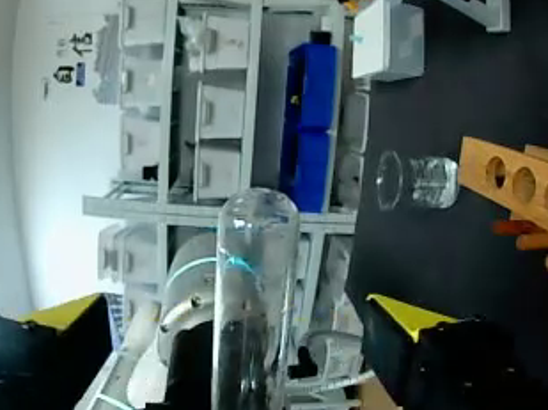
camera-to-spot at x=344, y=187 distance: 2.22 m
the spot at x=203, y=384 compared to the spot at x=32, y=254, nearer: the spot at x=203, y=384
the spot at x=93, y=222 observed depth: 2.42 m
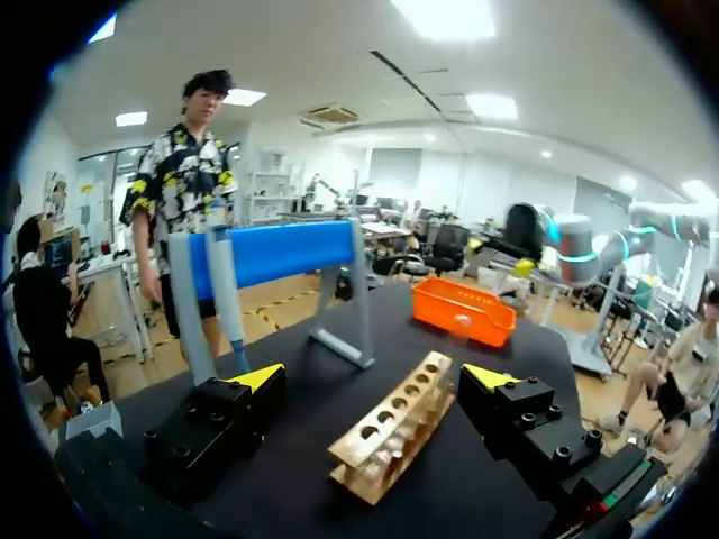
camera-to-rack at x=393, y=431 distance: 0.23 m
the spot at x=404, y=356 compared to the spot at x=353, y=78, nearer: the spot at x=404, y=356
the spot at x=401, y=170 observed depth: 5.66 m
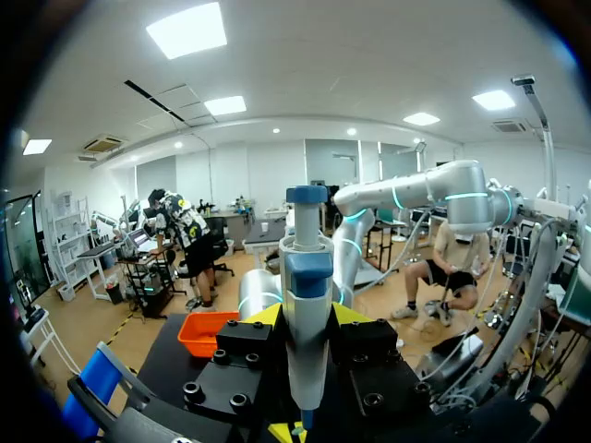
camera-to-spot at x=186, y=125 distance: 2.81 m
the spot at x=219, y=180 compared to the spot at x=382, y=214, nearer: the spot at x=382, y=214
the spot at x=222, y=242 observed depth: 2.74 m
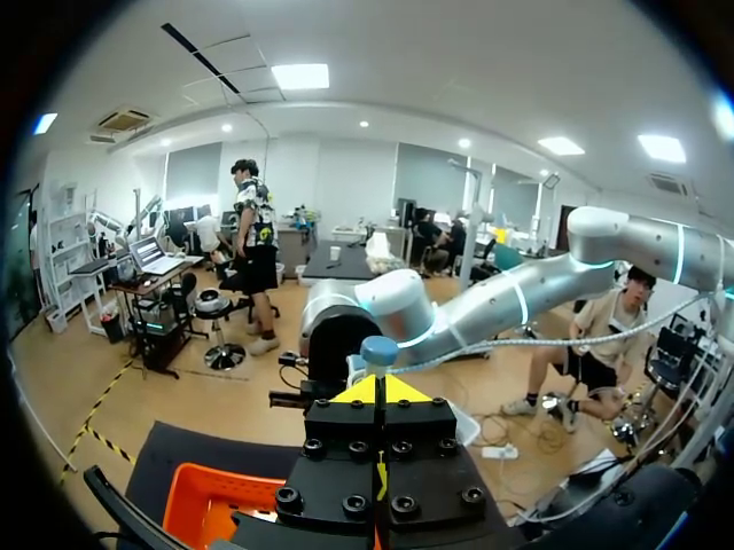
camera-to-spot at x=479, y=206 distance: 1.76 m
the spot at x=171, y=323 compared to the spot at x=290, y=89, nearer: the spot at x=171, y=323
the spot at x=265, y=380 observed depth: 1.49 m
